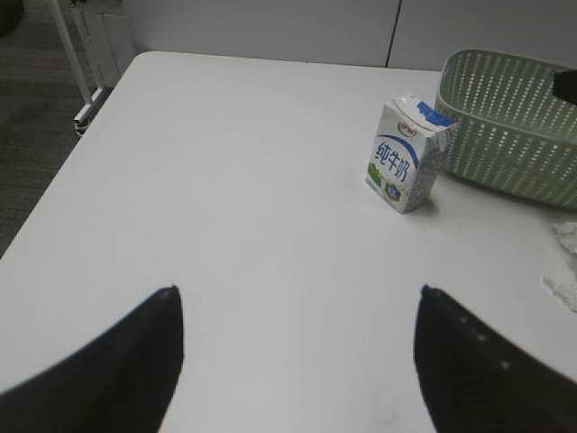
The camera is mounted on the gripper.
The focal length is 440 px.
Is the basket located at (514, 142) at a distance of less than 21 cm from the tips of the gripper fingers? Return a boolean. False
